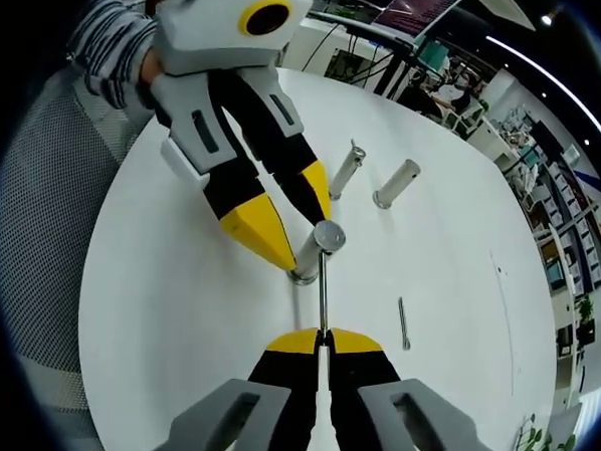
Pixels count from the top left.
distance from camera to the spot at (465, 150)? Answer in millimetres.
approx. 510 mm
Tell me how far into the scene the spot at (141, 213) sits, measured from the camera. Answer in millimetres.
approx. 157 mm
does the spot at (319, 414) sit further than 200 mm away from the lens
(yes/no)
no
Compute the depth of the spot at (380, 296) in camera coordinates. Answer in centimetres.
approx. 17.7 cm
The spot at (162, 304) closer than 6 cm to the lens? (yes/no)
no
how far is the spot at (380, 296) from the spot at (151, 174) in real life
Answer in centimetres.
approx. 26.0 cm
